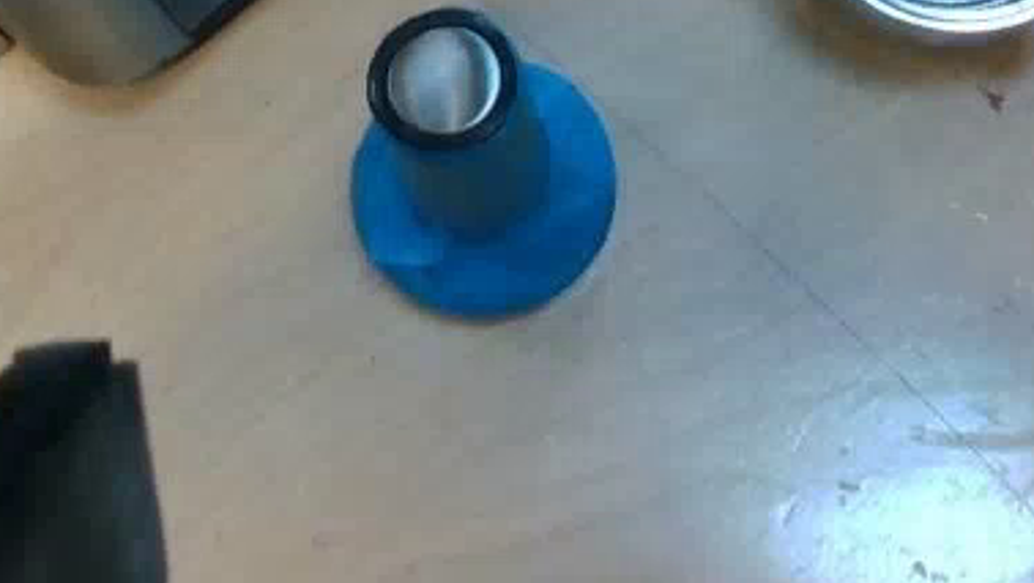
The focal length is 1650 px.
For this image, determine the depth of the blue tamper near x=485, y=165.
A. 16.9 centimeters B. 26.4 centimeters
B.
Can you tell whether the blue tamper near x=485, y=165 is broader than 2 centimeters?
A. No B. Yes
B.
